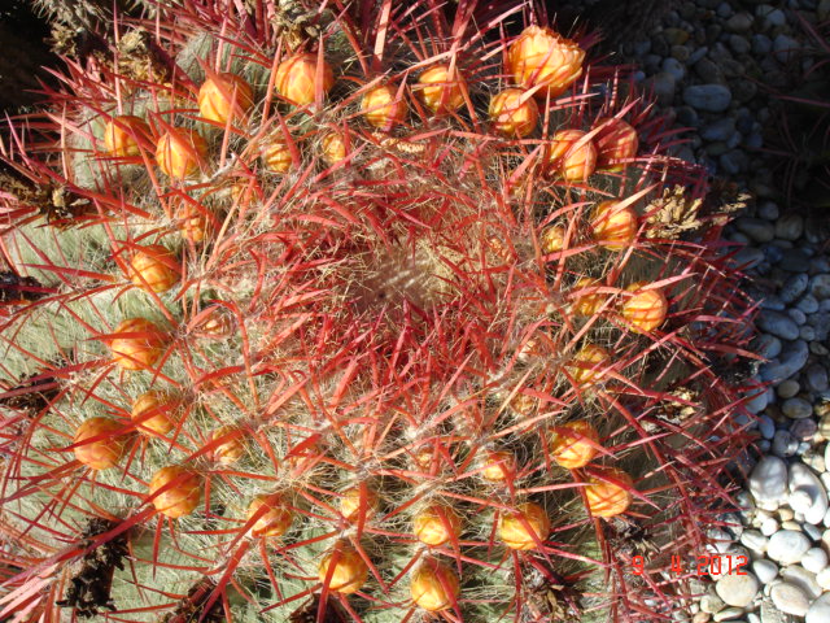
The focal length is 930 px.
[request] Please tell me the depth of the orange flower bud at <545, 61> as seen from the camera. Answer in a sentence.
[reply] Relative to the camera, the orange flower bud at <545, 61> sits at a depth of 45.9 cm.
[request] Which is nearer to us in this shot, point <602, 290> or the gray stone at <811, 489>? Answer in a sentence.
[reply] From the camera's viewpoint, the closer of point <602, 290> and the gray stone at <811, 489> is point <602, 290>.
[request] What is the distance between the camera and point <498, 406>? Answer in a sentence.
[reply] Along the camera's viewing axis, point <498, 406> is 44.0 cm out.
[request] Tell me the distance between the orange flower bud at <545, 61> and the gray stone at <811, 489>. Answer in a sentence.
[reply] The estimated distance from the gray stone at <811, 489> to the orange flower bud at <545, 61> is 41.9 cm.
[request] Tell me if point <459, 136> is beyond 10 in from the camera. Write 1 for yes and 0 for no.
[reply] 1
